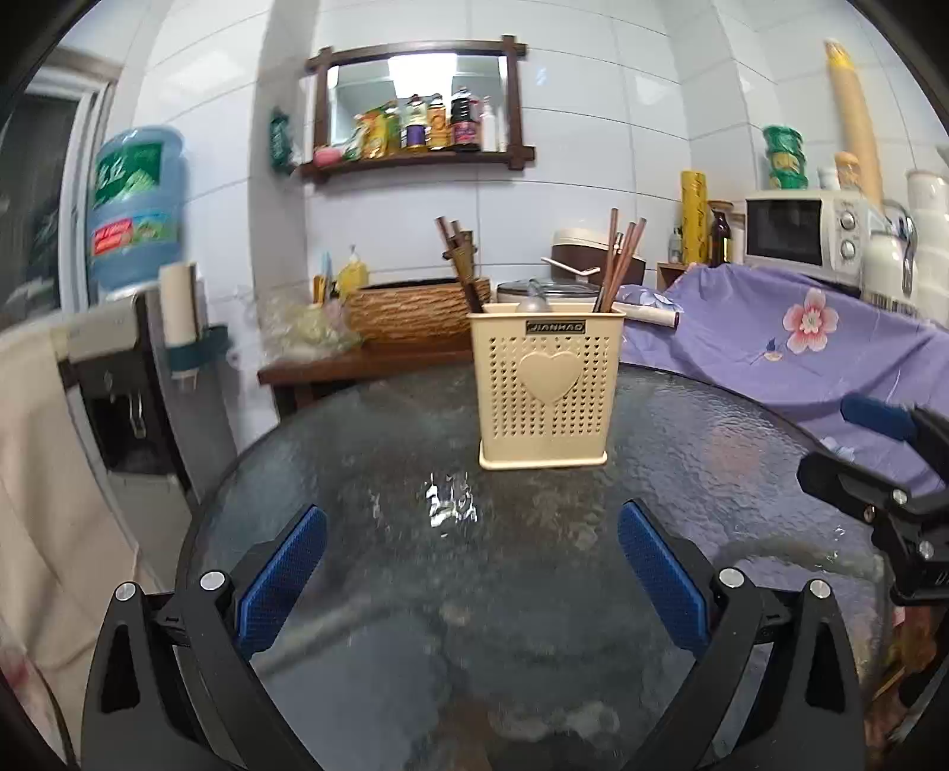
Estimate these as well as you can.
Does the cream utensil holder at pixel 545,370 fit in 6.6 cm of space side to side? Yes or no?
No.
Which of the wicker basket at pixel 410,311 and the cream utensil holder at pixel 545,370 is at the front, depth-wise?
The cream utensil holder.
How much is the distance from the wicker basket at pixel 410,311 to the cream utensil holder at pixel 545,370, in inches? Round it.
21 in.
